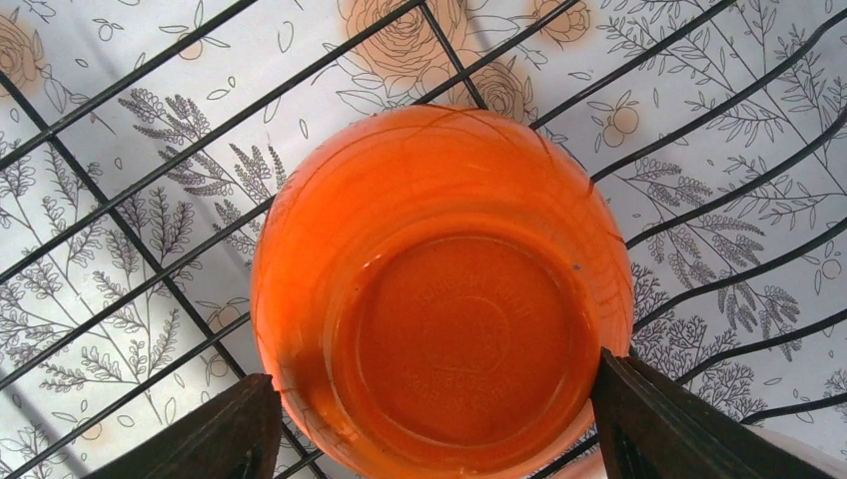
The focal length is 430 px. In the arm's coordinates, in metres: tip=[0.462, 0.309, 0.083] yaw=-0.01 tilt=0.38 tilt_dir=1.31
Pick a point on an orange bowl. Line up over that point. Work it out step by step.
Orange bowl: pixel (442, 303)
Spot straight below the gripper: (434, 395)
Offset right in the picture ~ 0.001 m
Offset up in the picture ~ 0.023 m
Picture right, in the arm's axes = (cos(yaw), sin(yaw)) = (cos(-0.01), sin(-0.01)) = (1.000, -0.010)
Picture up, in the arm's axes = (-sin(yaw), cos(yaw)) = (0.010, 1.000)
Move = offset right * picture right + offset up * picture up = 0.001 * (1.000, -0.010) + 0.023 * (0.010, 1.000) = (0.001, 0.023) m
Goal = tip + move = (0.462, 0.309) + (0.001, 0.023) = (0.463, 0.332) m
Distance to move = sqrt(0.001**2 + 0.023**2) = 0.023 m
Lined up before the move (within 0.02 m)? 0.023 >= 0.02, so no
